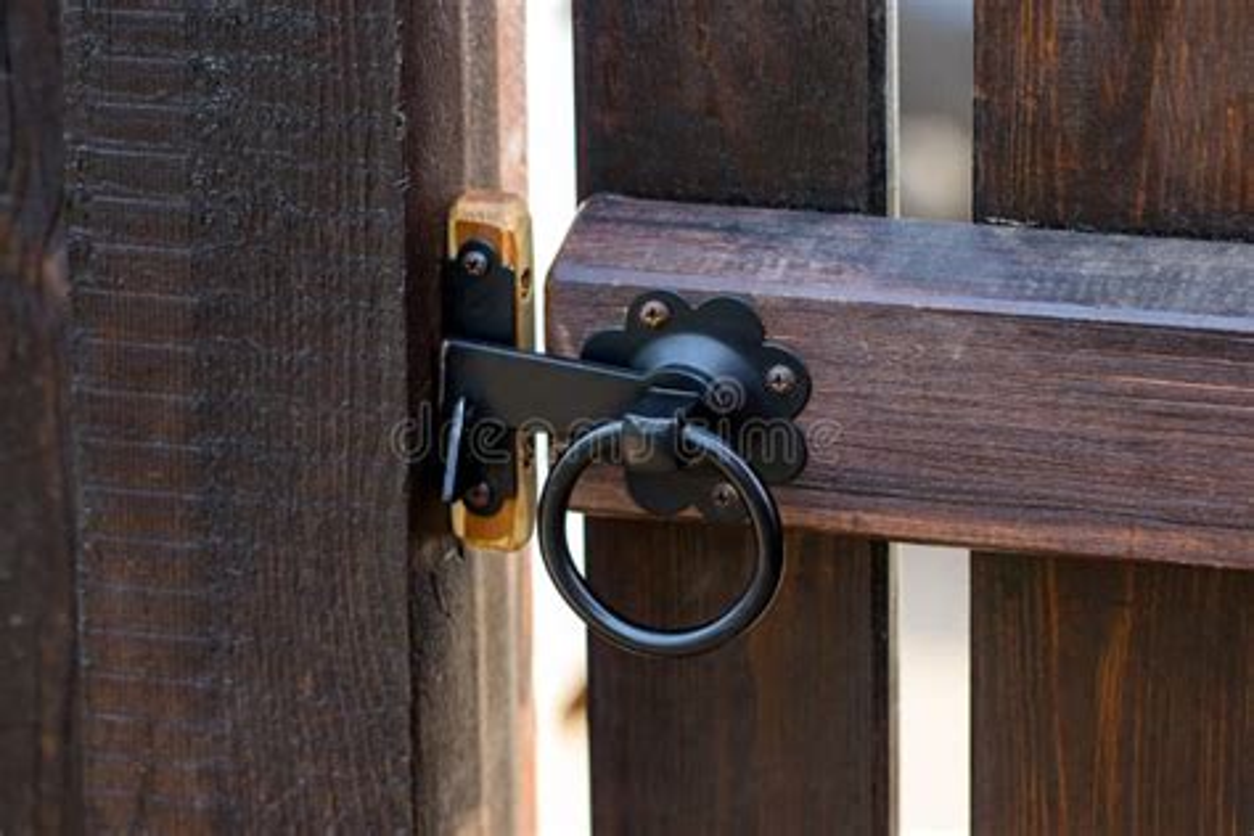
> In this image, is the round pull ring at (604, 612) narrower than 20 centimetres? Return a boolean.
true
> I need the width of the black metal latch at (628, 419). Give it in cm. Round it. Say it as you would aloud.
eleven centimetres
